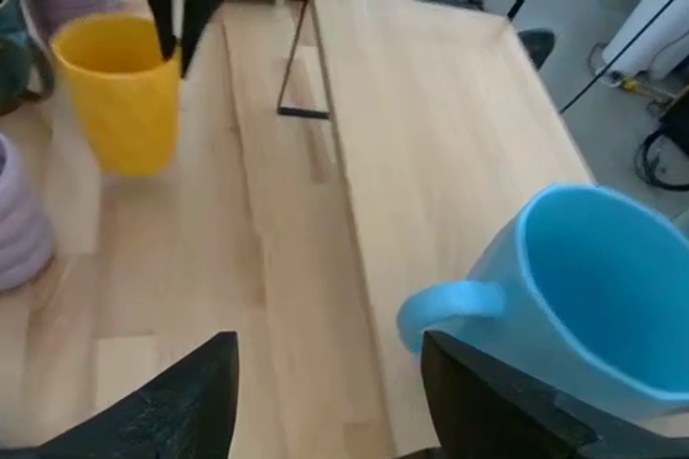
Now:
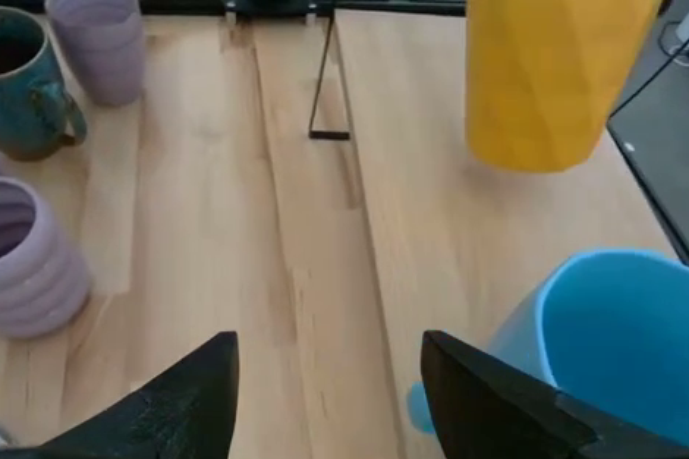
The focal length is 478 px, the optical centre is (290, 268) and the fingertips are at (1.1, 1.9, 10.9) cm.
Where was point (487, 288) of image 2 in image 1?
[456, 244]
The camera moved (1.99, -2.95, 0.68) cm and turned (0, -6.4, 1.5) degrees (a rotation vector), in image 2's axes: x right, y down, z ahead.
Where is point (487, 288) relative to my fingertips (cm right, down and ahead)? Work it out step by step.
Same point in image 1: (456, 244)
Lens distortion: small
Without the rotation = (456, 244) rotated by (0, 6.4, -1.5) degrees = (518, 238)
Shift in y = 238 - 288 = -50 px
Pixels from centre = 238 - 268 = -30 px
Depth = (focal length * move down - pixels from centre * move ahead) / shift = (478 * (-2.95) - (-30) * 0.68) / (-50) = (-1410.1 - (-20.4)) / (-50) = -1389.7 / (-50) = 27.8 cm
Right of the camera = (x - centre x) * depth / focal length = (487 - 290) * 27.8 / 478 = 11.5 cm
Down from the camera = (y - centre y) * depth / focal length = (288 - 268) * 27.8 / 478 = 1.2 cm
Offset = (right, down, depth) - fingertips = (11.5, 1.2, 27.8) - (1.1, 1.9, 10.9) = (10.4, -0.7, 16.9) cm
Would the fingertips close on that exact spot? no
